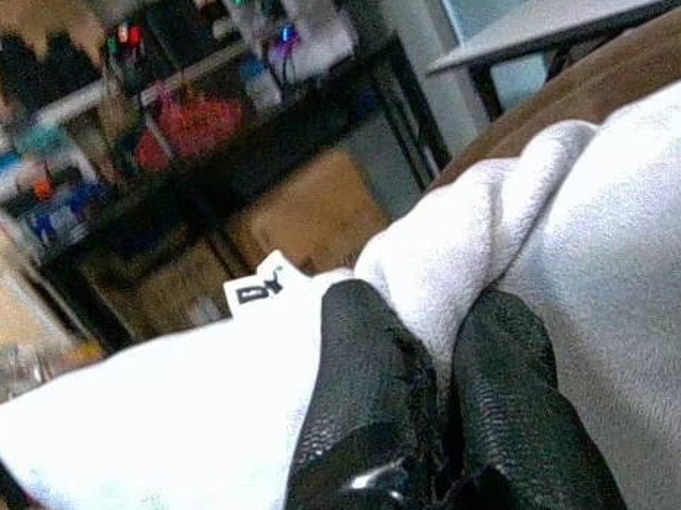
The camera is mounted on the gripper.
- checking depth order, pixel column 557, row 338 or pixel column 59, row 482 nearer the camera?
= pixel column 557, row 338
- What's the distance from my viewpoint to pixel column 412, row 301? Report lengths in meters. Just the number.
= 0.09
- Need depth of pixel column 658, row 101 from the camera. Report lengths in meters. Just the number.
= 0.10
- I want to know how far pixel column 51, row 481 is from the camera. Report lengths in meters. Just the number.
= 0.14
